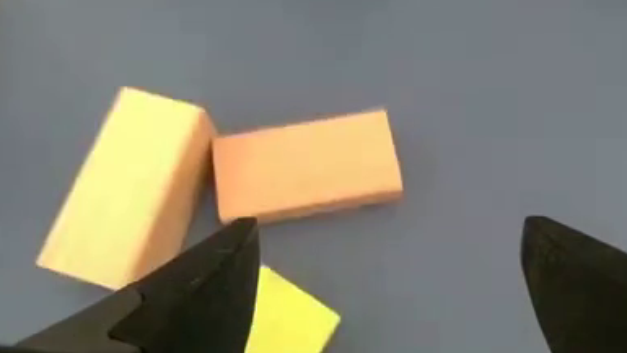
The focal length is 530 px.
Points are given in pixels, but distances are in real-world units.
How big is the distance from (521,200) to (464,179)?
0.067ft

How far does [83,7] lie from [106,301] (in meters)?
0.18

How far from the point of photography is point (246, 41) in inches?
8.12

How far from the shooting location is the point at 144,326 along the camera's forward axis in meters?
0.06

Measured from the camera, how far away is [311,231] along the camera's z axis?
0.18 meters

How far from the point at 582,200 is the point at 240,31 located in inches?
5.58

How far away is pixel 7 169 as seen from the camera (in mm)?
195

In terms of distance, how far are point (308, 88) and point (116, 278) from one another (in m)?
0.09

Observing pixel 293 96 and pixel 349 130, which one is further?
pixel 293 96

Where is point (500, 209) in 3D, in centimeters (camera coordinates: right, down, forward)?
(6.4, 1.1, 17.8)

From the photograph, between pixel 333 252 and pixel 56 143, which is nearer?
pixel 333 252

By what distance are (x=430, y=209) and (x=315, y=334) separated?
5.8 cm

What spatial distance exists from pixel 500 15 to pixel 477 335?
0.401ft

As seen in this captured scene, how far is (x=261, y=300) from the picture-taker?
0.16 metres

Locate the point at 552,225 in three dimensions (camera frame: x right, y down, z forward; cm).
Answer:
(4.5, 0.9, 9.8)

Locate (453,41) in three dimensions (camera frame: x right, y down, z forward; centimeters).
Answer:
(5.5, -5.3, 20.0)

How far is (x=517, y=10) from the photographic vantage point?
20.3 cm

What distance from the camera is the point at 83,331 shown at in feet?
0.20

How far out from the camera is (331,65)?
200 millimetres

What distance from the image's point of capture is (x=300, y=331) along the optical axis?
15.6 centimetres
